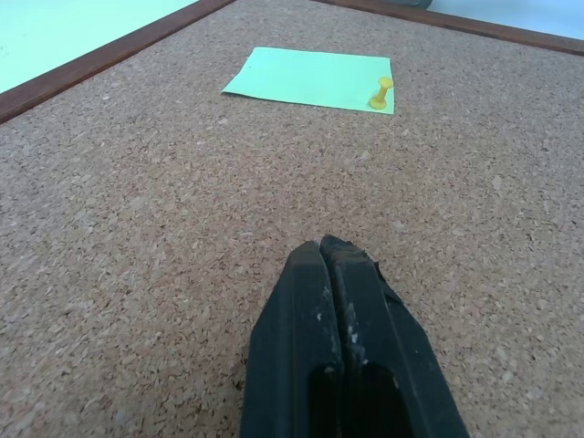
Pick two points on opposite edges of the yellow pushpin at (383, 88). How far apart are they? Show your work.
Real size ~ 1.6 cm
Opposite edges: (374, 109), (389, 77)
Size in pixels = sqrt((389 - 374)**2 + (109 - 77)**2) = 35 px
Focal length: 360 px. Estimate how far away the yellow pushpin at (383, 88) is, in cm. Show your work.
Distance from the camera = focal length * real size / size in pixels = 360 * 1.6 / 35 = 16.5 cm
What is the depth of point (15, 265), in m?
0.101
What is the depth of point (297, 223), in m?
0.115
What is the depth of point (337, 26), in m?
0.222
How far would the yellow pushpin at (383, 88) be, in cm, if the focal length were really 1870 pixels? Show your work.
Distance from the camera = focal length * real size / size in pixels = 1870 * 1.6 / 35 = 85.5 cm
